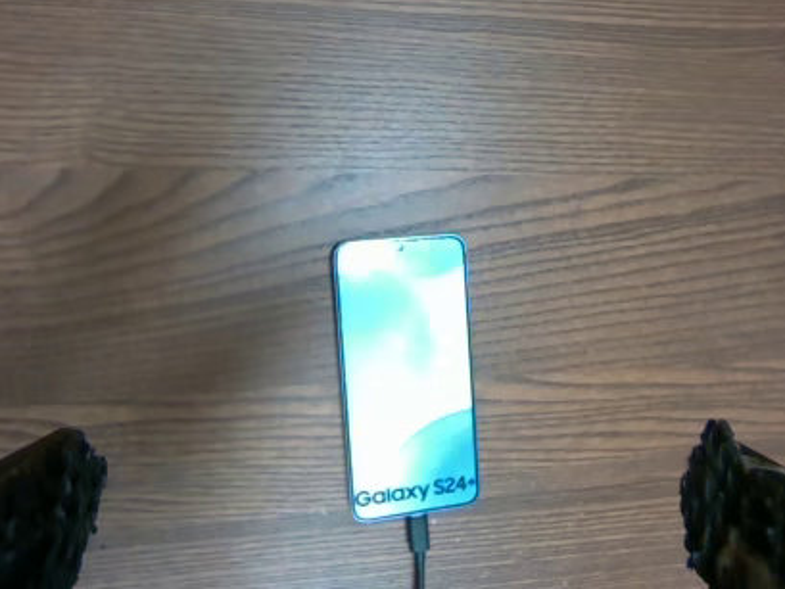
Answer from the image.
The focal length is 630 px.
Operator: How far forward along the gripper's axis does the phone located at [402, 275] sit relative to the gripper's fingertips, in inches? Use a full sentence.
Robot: The approach depth from the fingertips to the phone located at [402, 275] is about 9.2 inches.
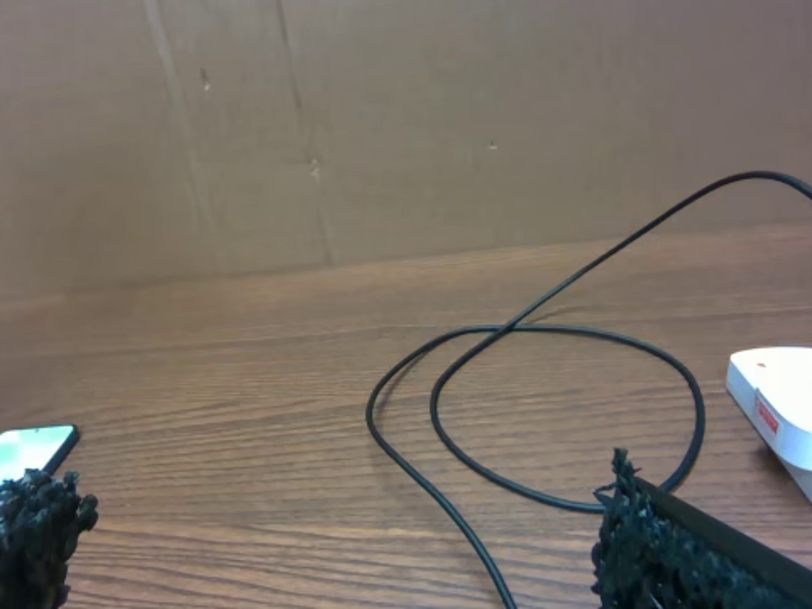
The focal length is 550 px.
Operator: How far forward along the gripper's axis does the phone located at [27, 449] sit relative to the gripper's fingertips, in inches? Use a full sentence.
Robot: The approach depth from the fingertips to the phone located at [27, 449] is about 10.6 inches.
